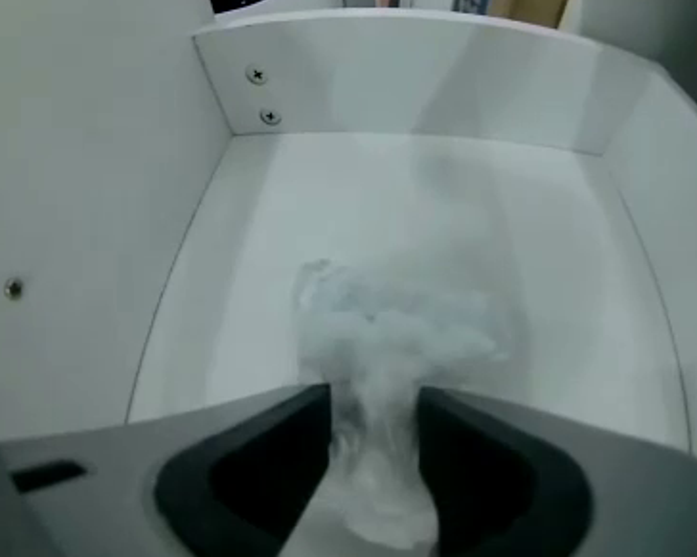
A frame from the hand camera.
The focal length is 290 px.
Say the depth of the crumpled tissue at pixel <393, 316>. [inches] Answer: roughly 5 in
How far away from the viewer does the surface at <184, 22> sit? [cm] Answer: roughly 12 cm
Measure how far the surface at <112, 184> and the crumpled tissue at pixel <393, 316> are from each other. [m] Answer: roughly 0.14 m
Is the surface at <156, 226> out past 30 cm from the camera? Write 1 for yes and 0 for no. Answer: 0
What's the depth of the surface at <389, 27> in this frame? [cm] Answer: roughly 12 cm
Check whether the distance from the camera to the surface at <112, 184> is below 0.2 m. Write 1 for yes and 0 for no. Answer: 1
